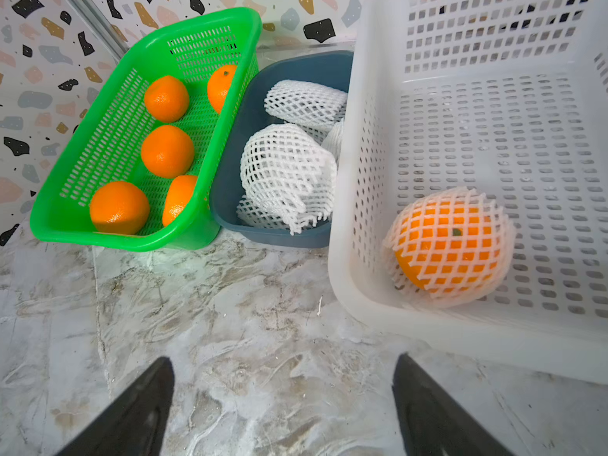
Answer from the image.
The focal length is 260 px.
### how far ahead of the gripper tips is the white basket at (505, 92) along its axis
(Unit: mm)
273

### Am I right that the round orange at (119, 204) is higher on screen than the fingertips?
yes

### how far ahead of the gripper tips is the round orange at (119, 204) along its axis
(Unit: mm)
260

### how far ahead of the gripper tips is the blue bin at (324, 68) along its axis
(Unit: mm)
336

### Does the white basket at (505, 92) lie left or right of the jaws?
right

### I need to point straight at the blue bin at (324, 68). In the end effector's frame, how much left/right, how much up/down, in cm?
right by 5.1, up by 10.2

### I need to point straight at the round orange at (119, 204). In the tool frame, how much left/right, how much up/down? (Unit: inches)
left by 8.8, down by 2.0

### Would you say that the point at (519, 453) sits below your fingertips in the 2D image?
yes

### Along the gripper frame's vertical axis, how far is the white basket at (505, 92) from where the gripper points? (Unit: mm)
up by 77

